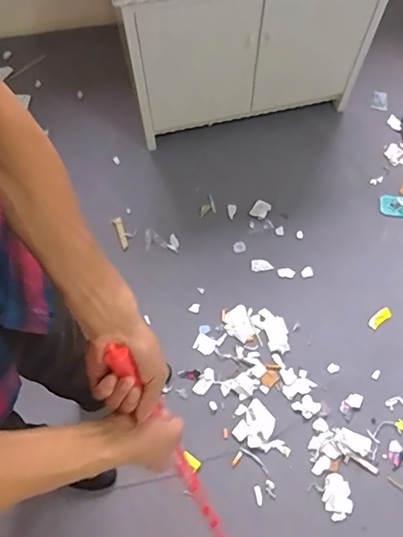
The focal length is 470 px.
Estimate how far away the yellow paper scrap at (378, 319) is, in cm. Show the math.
Opposite edges: (369, 327), (390, 310)
True size ≈ 8.6 cm
Apparent size = √((390 − 369)² + (327 − 310)²) = 27 px
Distance from the camera = focal length × true size / apparent size = 470 × 8.6 / 27 = 149.7 cm
